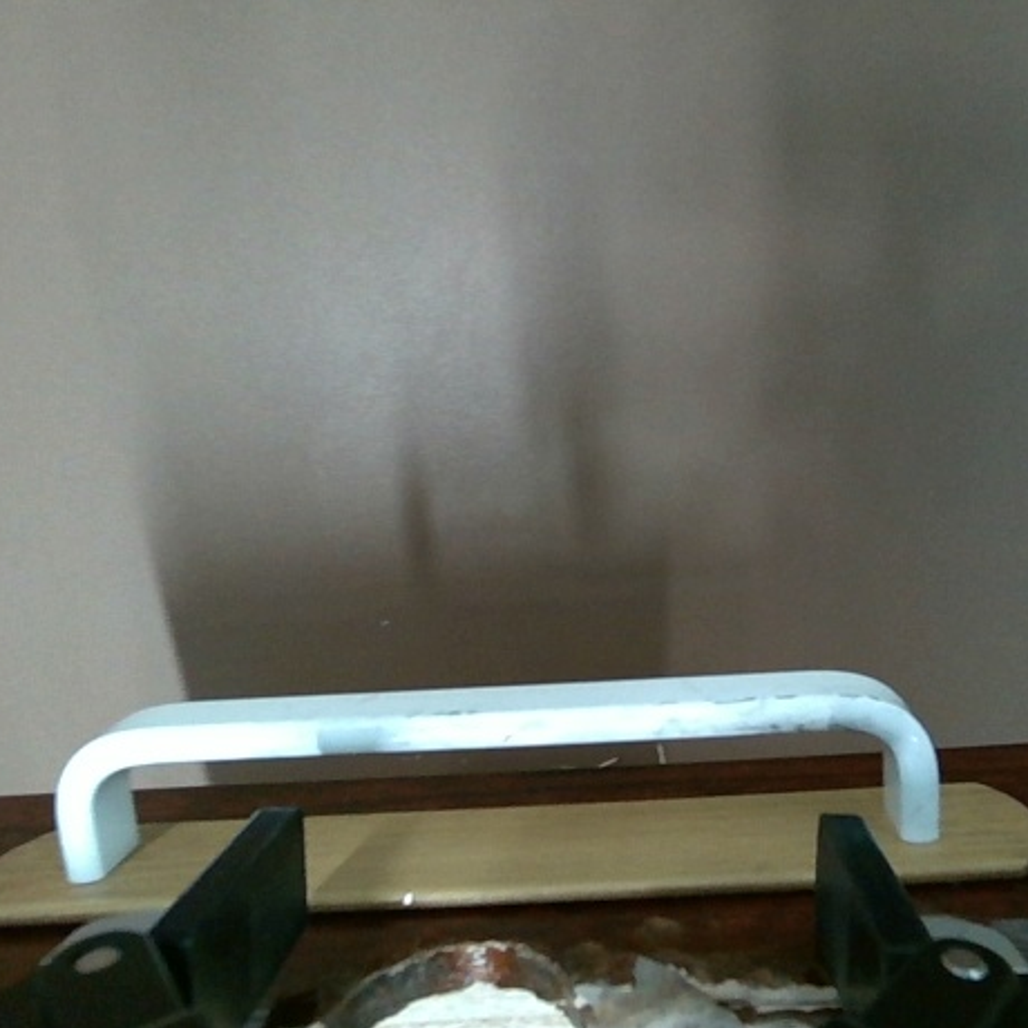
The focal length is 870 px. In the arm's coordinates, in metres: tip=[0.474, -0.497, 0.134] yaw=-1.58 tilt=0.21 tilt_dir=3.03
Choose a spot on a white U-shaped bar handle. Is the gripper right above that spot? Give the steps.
White U-shaped bar handle: pixel (810, 700)
Going straight down, the gripper lands at: (560, 835)
Offset right in the image ~ 0.048 m
Offset up in the image ~ 0.025 m
Image right, in the arm's axes = (cos(yaw), sin(yaw)) = (cos(-1.58), sin(-1.58)) = (-0.009, -1.000)
Image up, in the arm's axes = (-sin(yaw), cos(yaw)) = (1.000, -0.009)
Move = offset right * image right + offset up * image up = 0.048 * (-0.009, -1.000) + 0.025 * (1.000, -0.009) = (0.025, -0.048) m
Target = tip + move = (0.474, -0.497) + (0.025, -0.048) = (0.499, -0.545) m
Distance to move = sqrt(0.025**2 + (-0.048)**2) = 0.054 m
Lined up (within 0.02 m)? 0.054 >= 0.02, so no
